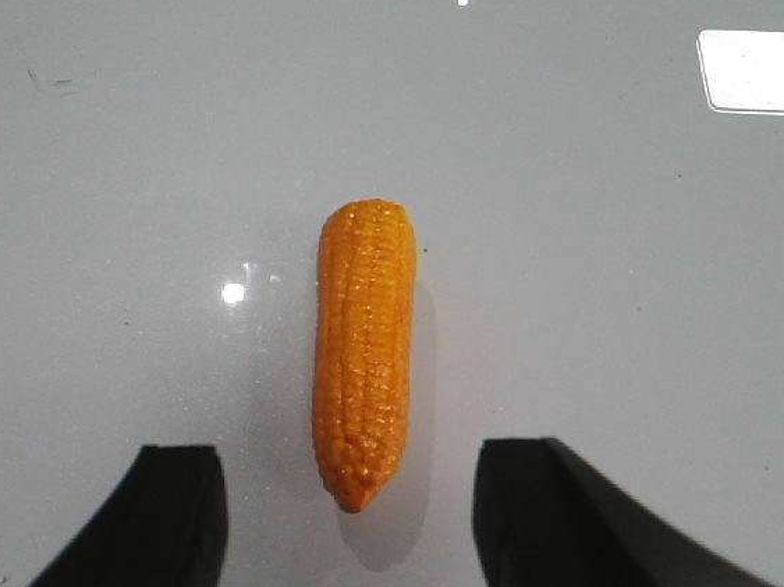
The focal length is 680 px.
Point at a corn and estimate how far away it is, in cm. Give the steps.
Position in the image: (368, 241)
Endpoints: (357, 511), (369, 201)
Size in pixels = √((369 − 357)² + (511 − 201)²) = 310 px
Physical size ≈ 13.2 cm
Distance from the camera = focal length × physical size / size in pixels = 680 × 13.2 / 310 = 29.0 cm
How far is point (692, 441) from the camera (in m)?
0.285
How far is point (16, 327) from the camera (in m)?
0.329
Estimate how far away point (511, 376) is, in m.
0.303
